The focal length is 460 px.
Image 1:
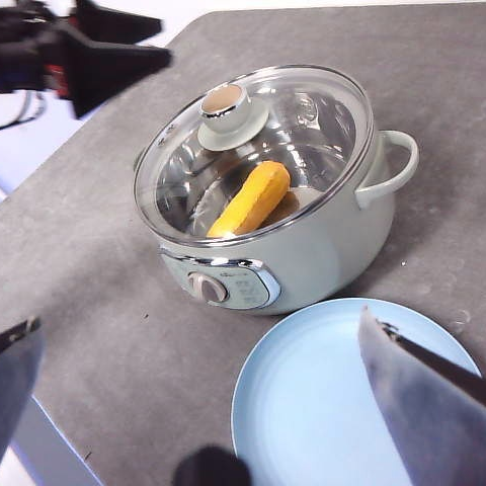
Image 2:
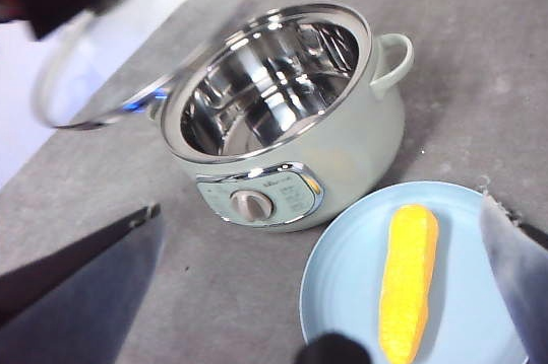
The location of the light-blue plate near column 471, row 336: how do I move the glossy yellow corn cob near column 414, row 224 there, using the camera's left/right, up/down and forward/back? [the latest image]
Right: 0.034 metres, down: 0.075 metres, back: 0.042 metres

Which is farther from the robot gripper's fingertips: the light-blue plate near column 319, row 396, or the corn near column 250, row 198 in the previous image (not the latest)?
The corn

